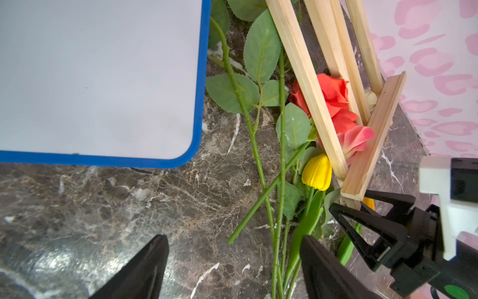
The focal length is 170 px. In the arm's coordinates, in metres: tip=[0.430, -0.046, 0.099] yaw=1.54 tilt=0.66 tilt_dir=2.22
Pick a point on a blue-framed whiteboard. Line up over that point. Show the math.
Blue-framed whiteboard: at (103, 64)
Spot straight below the gripper: (190, 197)
Gap right in the picture ≈ -0.059 m
Gap up in the picture ≈ 0.095 m
Picture right, in the arm's axes = (cos(yaw), sin(yaw)) = (cos(1.54), sin(1.54)) = (0.031, 1.000)
Picture up, in the arm's axes = (-sin(yaw), cos(yaw)) = (-1.000, 0.031)
Move = gap right × picture right + gap up × picture up = -0.059 × (0.031, 1.000) + 0.095 × (-1.000, 0.031) = (-0.097, -0.056) m
Target = tip + move = (0.430, -0.046) + (-0.097, -0.056) = (0.333, -0.102) m
Distance to move = √((-0.097)² + (-0.056)²) = 0.112 m
Lined up already (within 0.02 m)? 0.112 ≥ 0.02, so no
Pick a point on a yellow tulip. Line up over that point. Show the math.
Yellow tulip: at (317, 169)
Spot straight below the gripper: (190, 197)
Gap right in the picture ≈ 0.150 m
Gap up in the picture ≈ 0.017 m
Picture right, in the arm's axes = (cos(yaw), sin(yaw)) = (cos(1.54), sin(1.54)) = (0.031, 1.000)
Picture up, in the arm's axes = (-sin(yaw), cos(yaw)) = (-1.000, 0.031)
Move = gap right × picture right + gap up × picture up = 0.150 × (0.031, 1.000) + 0.017 × (-1.000, 0.031) = (-0.012, 0.151) m
Target = tip + move = (0.430, -0.046) + (-0.012, 0.151) = (0.418, 0.105) m
Distance to move = √((-0.012)² + 0.151²) = 0.151 m
Lined up already (within 0.02 m)? 0.151 ≥ 0.02, so no
